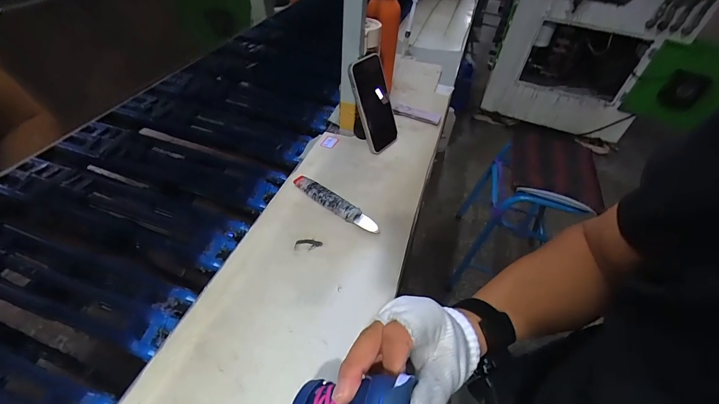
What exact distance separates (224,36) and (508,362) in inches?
27.44

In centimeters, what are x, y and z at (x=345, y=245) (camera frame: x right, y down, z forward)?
(-2.0, 6.1, 47.3)

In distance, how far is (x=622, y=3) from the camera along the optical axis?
1.483 m

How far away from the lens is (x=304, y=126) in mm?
799

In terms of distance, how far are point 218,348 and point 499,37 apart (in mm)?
2036

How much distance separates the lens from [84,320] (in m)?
0.460

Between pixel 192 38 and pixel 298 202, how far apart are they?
0.416m

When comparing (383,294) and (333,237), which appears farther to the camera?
(333,237)

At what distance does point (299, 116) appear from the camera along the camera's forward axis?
2.713 ft

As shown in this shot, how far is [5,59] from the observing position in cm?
58.1

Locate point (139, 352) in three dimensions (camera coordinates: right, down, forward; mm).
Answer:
(-280, 192, 427)

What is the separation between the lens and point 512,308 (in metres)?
0.364

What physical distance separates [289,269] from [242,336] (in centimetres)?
9.7

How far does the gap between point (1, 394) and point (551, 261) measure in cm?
64.7

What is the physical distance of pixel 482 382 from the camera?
335 mm

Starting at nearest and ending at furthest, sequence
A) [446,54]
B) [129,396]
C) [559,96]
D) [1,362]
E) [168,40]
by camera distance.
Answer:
[129,396] < [1,362] < [168,40] < [446,54] < [559,96]

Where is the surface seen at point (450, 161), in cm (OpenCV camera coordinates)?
(49.1, -22.1, 180.5)

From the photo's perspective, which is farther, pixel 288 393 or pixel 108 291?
pixel 108 291

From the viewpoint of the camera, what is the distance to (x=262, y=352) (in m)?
0.368

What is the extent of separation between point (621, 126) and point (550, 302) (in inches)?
77.40

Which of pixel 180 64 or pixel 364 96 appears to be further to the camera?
pixel 180 64

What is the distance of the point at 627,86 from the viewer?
1716 millimetres

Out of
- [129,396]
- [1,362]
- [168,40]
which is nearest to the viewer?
[129,396]
